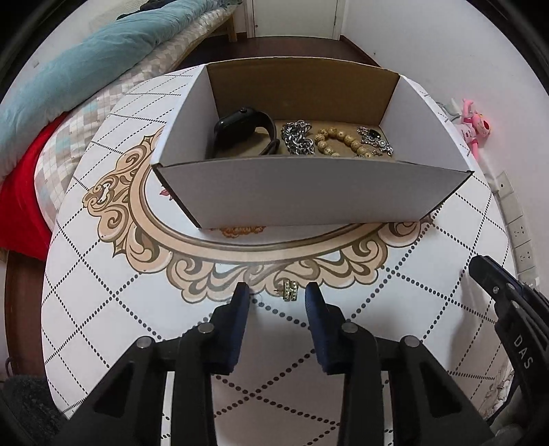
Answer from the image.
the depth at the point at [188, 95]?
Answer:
4.1in
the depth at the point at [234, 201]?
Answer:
4.4in
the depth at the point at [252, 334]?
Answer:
4.7in
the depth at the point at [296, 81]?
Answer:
5.7in
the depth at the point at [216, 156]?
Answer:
6.5in
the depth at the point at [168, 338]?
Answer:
4.5in
